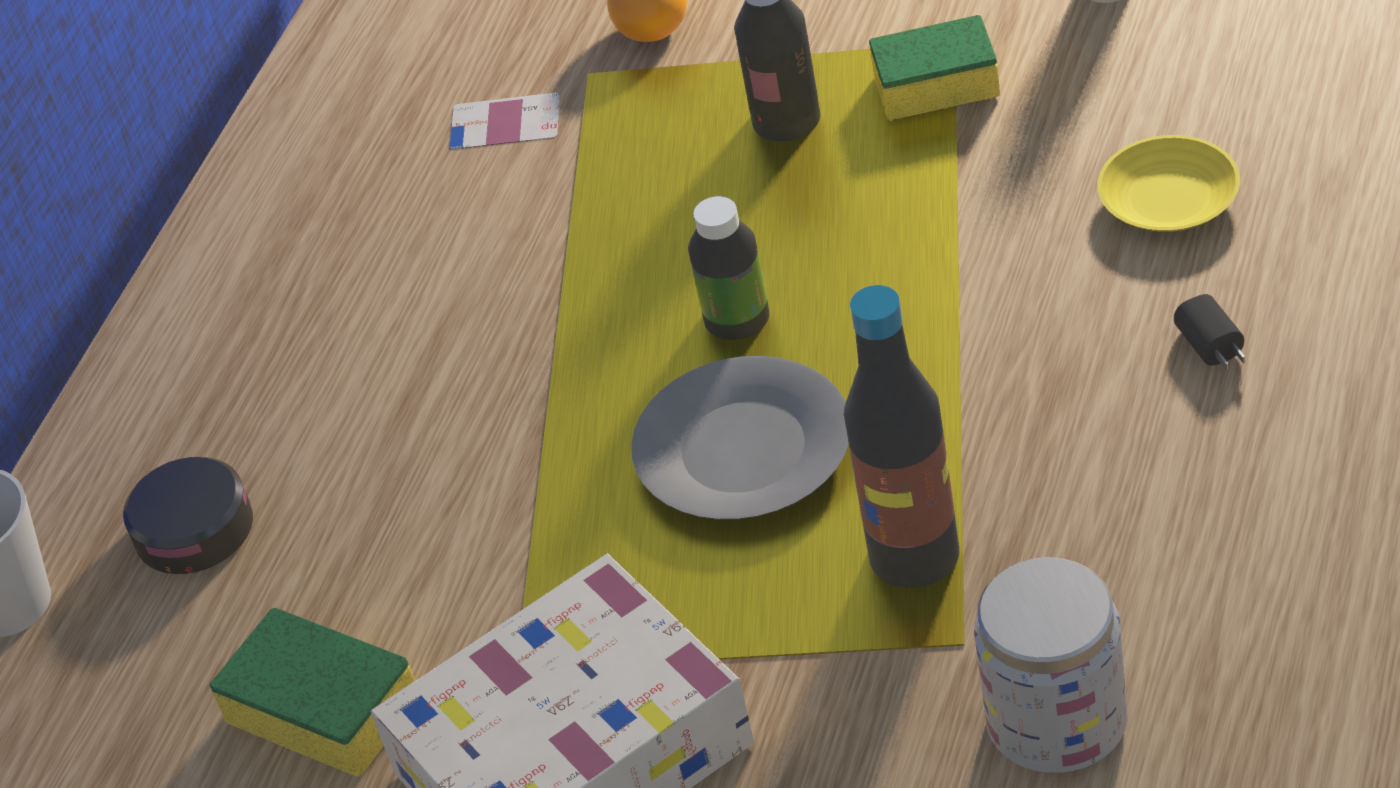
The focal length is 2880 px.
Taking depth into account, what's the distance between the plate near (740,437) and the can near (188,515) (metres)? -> 0.38m.
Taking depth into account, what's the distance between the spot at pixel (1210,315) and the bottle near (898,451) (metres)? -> 0.31m.
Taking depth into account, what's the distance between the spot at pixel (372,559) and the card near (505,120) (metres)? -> 0.45m.
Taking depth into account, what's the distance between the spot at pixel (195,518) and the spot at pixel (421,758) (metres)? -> 0.31m.
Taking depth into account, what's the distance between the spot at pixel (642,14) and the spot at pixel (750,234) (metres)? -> 0.33m.
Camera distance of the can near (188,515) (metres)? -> 1.97m.
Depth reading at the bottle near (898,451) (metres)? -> 1.78m.
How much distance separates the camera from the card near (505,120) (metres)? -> 2.27m.
